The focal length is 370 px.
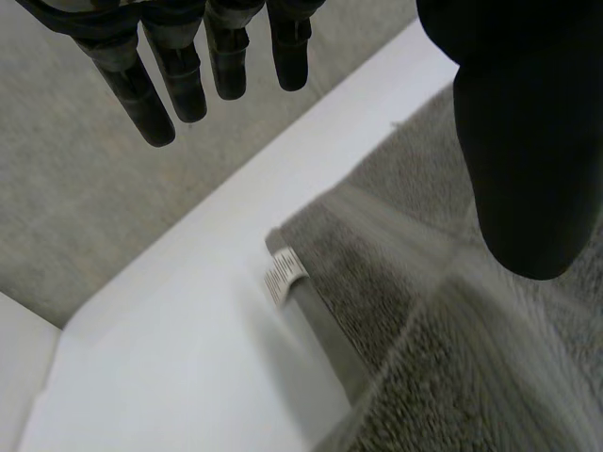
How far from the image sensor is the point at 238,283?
13.38 inches

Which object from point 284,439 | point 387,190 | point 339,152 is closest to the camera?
point 284,439

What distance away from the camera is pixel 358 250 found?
272 mm

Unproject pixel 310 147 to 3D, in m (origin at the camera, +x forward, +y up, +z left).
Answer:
(0.484, 0.107, -0.011)

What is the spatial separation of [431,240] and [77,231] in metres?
0.494

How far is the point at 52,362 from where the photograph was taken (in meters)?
0.470

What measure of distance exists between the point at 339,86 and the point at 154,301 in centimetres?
43.5

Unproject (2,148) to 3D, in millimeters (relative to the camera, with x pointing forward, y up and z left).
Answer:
(457, 101, 374)

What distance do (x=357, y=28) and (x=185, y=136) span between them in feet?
1.121

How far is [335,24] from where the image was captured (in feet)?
1.969

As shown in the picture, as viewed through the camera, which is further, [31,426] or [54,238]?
[54,238]

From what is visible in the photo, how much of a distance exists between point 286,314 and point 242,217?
7.73 inches

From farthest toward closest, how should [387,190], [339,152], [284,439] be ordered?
[339,152] > [387,190] > [284,439]

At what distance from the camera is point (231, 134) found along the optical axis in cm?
57.6

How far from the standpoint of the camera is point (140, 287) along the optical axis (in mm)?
471

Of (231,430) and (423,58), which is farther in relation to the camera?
(423,58)

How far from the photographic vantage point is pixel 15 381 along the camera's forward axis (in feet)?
1.354

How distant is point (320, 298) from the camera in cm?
25.9

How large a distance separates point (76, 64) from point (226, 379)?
438mm

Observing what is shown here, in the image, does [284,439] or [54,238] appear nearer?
[284,439]

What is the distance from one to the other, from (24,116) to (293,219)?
0.375 meters

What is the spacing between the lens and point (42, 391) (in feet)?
1.380

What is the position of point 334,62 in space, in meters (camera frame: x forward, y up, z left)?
(0.622, 0.282, -0.053)
